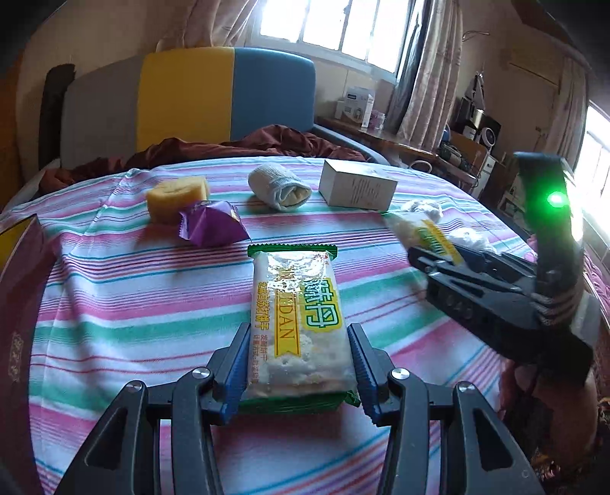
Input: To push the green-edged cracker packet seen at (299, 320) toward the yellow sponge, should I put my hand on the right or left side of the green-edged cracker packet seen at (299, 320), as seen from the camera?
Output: right
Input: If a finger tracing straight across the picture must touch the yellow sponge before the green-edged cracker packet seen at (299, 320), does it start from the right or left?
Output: left
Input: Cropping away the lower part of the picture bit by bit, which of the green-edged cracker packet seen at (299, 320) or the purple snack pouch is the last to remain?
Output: the purple snack pouch
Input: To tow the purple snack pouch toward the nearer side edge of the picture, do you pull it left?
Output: yes
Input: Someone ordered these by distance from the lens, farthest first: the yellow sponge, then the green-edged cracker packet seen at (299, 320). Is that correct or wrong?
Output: correct
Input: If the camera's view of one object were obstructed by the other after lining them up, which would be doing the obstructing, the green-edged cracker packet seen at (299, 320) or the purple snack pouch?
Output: the green-edged cracker packet
